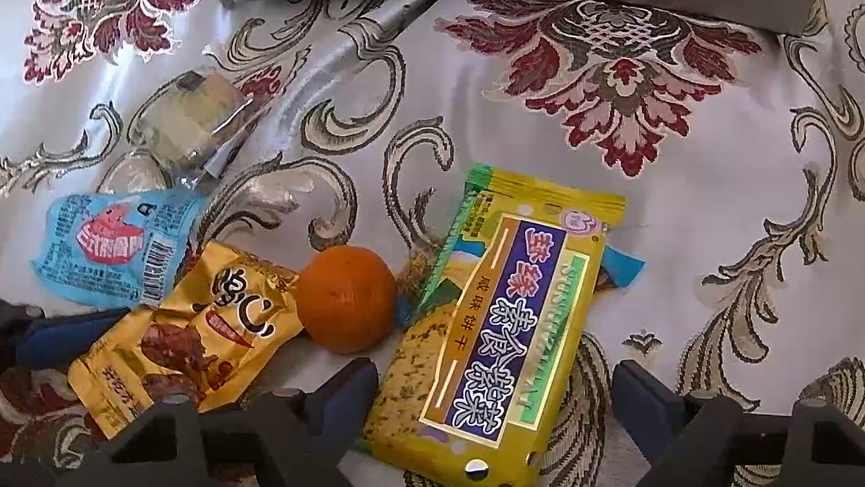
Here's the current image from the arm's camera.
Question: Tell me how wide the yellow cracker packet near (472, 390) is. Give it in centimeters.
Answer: Looks like 5.0 centimetres.

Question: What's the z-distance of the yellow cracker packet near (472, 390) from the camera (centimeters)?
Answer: Close to 14.1 centimetres.

